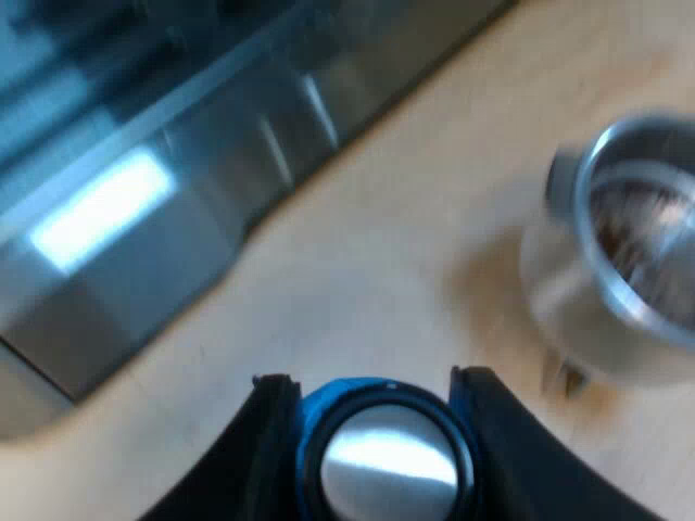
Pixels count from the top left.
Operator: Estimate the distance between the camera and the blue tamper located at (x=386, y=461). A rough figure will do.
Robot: Around 94 millimeters
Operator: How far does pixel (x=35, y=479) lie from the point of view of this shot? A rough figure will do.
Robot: Around 185 millimeters
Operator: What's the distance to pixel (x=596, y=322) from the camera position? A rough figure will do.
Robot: Around 146 millimeters
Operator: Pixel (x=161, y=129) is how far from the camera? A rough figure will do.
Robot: Around 164 millimeters
